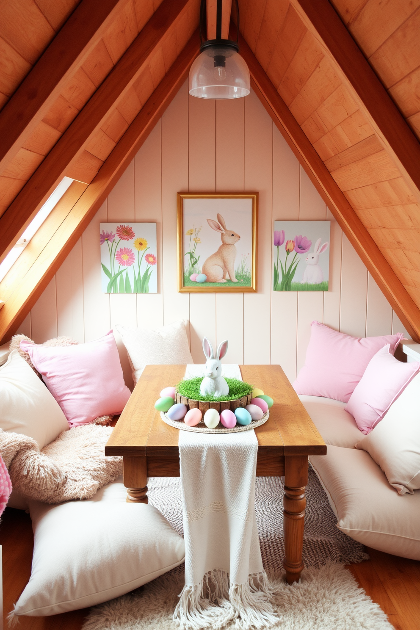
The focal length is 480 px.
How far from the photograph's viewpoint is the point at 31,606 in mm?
1568

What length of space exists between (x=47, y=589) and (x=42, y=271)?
71.3 inches

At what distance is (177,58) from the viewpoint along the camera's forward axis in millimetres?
2660

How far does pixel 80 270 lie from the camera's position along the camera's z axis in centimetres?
322

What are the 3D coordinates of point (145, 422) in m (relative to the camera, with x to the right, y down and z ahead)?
(-0.26, 0.43, 1.93)

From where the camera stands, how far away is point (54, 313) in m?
3.26

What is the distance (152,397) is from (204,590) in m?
0.81

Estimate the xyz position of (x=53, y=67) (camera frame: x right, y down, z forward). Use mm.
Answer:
(-467, -735, 1430)

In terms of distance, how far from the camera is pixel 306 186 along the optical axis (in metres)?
3.18

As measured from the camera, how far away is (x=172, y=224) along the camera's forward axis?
320 cm

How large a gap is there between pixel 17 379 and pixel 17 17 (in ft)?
5.63

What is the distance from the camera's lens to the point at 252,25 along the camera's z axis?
2.49m

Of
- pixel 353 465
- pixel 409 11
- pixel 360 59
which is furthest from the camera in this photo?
pixel 353 465

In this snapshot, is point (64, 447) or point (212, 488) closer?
point (212, 488)

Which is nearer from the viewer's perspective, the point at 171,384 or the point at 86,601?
the point at 86,601

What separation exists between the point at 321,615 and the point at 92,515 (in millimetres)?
905

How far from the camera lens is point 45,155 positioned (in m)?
1.98

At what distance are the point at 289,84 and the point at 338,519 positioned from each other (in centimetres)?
202

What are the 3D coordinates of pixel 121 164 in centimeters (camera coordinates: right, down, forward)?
(-52, -88, 279)

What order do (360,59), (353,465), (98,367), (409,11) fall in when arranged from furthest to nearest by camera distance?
(98,367)
(353,465)
(360,59)
(409,11)

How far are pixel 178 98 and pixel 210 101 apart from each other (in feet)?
0.69

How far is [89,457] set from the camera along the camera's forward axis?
7.06 feet
